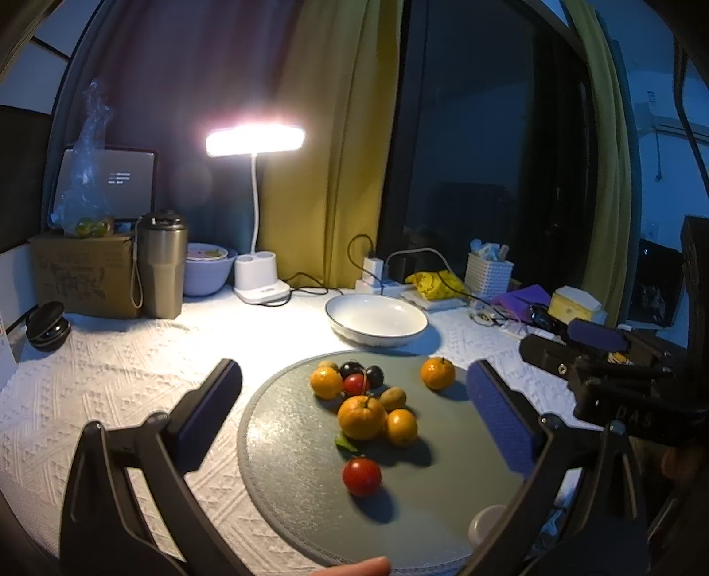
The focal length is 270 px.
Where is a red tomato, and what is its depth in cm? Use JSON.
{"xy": [360, 472], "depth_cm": 16.2}
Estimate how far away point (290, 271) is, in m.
0.607
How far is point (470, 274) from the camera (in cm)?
68.3
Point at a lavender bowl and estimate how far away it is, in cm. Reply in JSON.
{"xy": [205, 274], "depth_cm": 44.0}
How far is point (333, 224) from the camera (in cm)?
58.9
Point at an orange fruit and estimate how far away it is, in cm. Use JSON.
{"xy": [437, 371], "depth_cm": 30.3}
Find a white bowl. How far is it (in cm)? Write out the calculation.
Position in the image: (377, 321)
Endpoints: (328, 317), (428, 324)
Size in pixels = sqrt((428 - 328)^2 + (324 - 317)^2) = 100 px
True size ≈ 17.2 cm
Depth = focal length * true size / size in pixels = 270 * 17.2 / 100 = 46.4 cm
